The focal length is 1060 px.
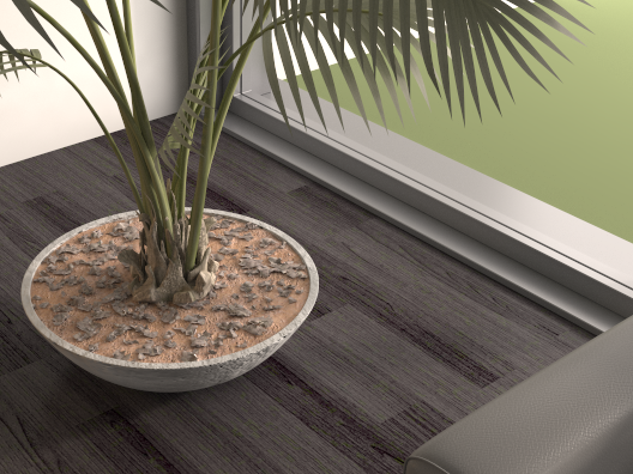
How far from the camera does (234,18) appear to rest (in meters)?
3.22

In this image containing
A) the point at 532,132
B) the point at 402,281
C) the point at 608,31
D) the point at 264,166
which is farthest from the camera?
the point at 608,31

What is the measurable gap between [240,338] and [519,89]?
1.93 meters

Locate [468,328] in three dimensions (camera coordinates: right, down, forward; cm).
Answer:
(34, 21, 243)

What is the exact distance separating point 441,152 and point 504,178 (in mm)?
228

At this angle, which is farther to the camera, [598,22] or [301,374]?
[598,22]

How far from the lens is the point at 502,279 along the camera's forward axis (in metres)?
2.59

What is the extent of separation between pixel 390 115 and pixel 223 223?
116cm

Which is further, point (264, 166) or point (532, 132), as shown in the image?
point (532, 132)

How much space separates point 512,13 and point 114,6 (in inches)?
28.1

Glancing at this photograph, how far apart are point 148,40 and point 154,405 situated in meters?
1.44

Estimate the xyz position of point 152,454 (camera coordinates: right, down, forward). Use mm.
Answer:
(-316, 420, 2025)

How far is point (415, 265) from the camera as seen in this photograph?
266 cm

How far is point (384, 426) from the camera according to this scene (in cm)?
213

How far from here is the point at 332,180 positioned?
300cm

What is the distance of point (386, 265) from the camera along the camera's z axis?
8.71 ft

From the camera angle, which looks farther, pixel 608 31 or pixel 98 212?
pixel 608 31

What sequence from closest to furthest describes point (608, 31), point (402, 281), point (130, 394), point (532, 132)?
point (130, 394) < point (402, 281) < point (532, 132) < point (608, 31)

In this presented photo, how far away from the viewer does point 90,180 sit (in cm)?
299

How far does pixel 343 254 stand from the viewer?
2.69 m

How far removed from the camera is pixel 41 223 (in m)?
2.77

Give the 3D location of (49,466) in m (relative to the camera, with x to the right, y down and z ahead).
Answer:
(-0.51, 0.44, 1.98)

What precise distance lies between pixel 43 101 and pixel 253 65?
713 mm
